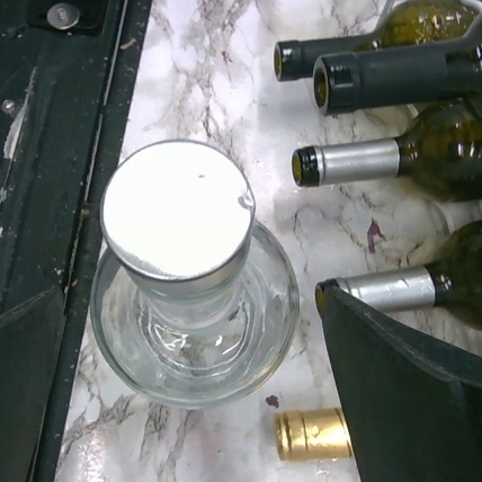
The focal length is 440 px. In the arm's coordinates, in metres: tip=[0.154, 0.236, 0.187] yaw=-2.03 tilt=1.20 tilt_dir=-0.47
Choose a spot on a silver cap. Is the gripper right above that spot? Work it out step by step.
Silver cap: at (178, 201)
Spot straight below the gripper: (191, 300)
Gap right in the image ≈ -0.002 m
Gap up in the image ≈ 0.008 m
Image right, in the arm's axes = (cos(yaw), sin(yaw)) = (cos(-2.03), sin(-2.03)) = (-0.443, -0.896)
Image up, in the arm's axes = (-sin(yaw), cos(yaw)) = (0.896, -0.443)
Move = gap right × image right + gap up × image up = -0.002 × (-0.443, -0.896) + 0.008 × (0.896, -0.443) = (0.008, -0.002) m
New position = tip + move = (0.154, 0.236) + (0.008, -0.002) = (0.162, 0.234) m
Distance to move = √(0.008² + (-0.002)²) = 0.008 m
Lined up (within 0.02 m)? 0.008 < 0.02, so yes
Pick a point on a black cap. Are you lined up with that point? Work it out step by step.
Black cap: at (306, 172)
Spot straight below the gripper: (191, 300)
Gap right in the image ≈ 0.076 m
Gap up in the image ≈ 0.112 m
Image right, in the arm's axes = (cos(yaw), sin(yaw)) = (cos(-2.03), sin(-2.03)) = (-0.443, -0.896)
Image up, in the arm's axes = (-sin(yaw), cos(yaw)) = (0.896, -0.443)
Move = gap right × image right + gap up × image up = 0.076 × (-0.443, -0.896) + 0.112 × (0.896, -0.443) = (0.067, -0.118) m
New position = tip + move = (0.154, 0.236) + (0.067, -0.118) = (0.221, 0.118) m
Distance to move = √(0.067² + (-0.118)²) = 0.136 m
Lined up (within 0.02 m)? 0.136 ≥ 0.02, so no
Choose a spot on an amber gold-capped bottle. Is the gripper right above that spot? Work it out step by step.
Amber gold-capped bottle: at (306, 434)
Spot straight below the gripper: (191, 300)
Gap right in the image ≈ 0.065 m
Gap up in the image ≈ -0.053 m
Image right, in the arm's axes = (cos(yaw), sin(yaw)) = (cos(-2.03), sin(-2.03)) = (-0.443, -0.896)
Image up, in the arm's axes = (-sin(yaw), cos(yaw)) = (0.896, -0.443)
Move = gap right × image right + gap up × image up = 0.065 × (-0.443, -0.896) + (-0.053) × (0.896, -0.443) = (-0.076, -0.035) m
New position = tip + move = (0.154, 0.236) + (-0.076, -0.035) = (0.078, 0.201) m
Distance to move = √((-0.076)² + (-0.035)²) = 0.084 m
Lined up (within 0.02 m)? 0.084 ≥ 0.02, so no
